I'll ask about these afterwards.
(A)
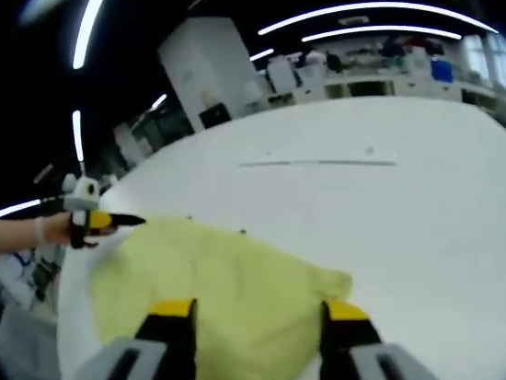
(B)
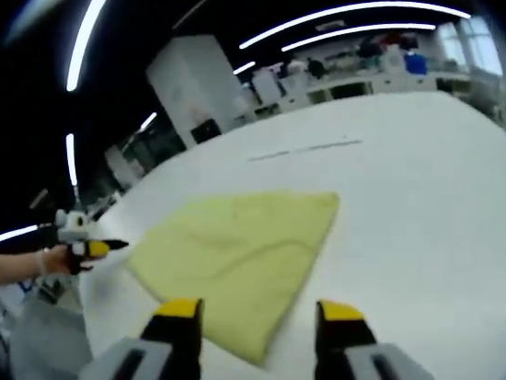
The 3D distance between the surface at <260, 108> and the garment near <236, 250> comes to 2552 mm.
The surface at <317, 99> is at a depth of 2326 mm.
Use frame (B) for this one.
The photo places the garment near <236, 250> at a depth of 224 mm.
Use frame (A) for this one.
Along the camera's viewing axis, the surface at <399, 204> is 158 mm out.
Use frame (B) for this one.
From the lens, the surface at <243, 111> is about 2649 mm away.
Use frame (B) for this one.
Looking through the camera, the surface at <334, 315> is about 77 mm away.
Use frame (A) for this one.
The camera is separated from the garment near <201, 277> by 173 mm.
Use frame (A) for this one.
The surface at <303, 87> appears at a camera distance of 1963 mm.
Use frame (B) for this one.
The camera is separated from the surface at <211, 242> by 264 mm.
